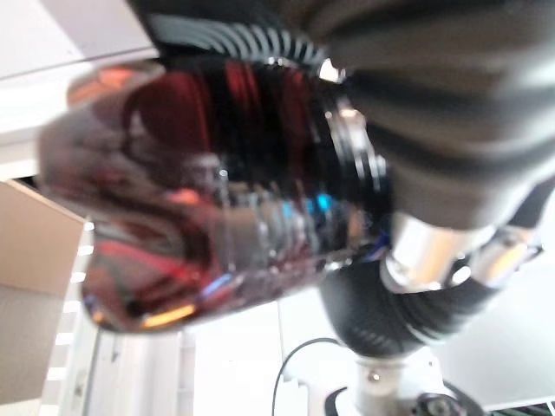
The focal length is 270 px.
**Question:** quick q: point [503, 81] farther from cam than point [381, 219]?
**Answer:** no

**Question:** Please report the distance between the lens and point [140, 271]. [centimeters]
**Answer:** 7.6 centimeters

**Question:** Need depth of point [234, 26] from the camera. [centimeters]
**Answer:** 8.6 centimeters

